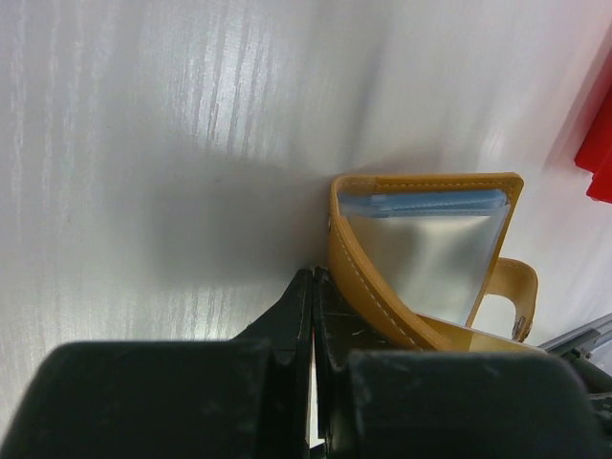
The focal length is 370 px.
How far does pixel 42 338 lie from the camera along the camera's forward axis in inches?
4.13

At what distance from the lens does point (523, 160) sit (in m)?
0.199

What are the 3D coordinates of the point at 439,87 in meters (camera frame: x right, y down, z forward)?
(0.049, -0.054, 0.141)

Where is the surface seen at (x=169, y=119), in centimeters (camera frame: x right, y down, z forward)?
(-3.6, -2.9, 9.6)

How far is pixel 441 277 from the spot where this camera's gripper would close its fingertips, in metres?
0.055

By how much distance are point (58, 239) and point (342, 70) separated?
0.093 metres

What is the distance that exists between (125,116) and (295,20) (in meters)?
0.051

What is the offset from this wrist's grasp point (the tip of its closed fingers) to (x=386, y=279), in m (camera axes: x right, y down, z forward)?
(0.030, 0.001, 0.003)

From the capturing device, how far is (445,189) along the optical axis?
136mm

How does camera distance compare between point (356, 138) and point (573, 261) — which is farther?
point (573, 261)

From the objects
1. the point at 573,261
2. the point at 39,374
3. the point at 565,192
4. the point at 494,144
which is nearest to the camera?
the point at 39,374

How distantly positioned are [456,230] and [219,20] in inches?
4.26

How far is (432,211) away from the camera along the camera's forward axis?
0.136 meters

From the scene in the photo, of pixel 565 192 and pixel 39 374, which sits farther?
pixel 565 192

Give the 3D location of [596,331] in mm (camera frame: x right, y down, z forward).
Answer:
(393, 139, 508)

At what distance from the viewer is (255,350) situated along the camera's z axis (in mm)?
35

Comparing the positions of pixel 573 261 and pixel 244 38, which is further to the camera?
pixel 573 261

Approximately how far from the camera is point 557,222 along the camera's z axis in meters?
0.265

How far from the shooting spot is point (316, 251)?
0.484 ft

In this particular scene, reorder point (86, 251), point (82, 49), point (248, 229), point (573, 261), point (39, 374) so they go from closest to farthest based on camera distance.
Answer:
1. point (39, 374)
2. point (82, 49)
3. point (86, 251)
4. point (248, 229)
5. point (573, 261)

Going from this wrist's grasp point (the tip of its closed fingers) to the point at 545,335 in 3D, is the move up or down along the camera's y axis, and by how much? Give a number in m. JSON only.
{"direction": "down", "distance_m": 0.094}

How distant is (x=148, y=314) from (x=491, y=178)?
0.128 m

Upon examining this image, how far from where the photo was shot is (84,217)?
96 mm

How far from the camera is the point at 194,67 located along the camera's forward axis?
0.304ft

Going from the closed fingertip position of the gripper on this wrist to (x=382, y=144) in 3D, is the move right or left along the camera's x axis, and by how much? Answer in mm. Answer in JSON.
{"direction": "right", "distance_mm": 26}

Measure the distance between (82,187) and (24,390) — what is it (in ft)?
0.219
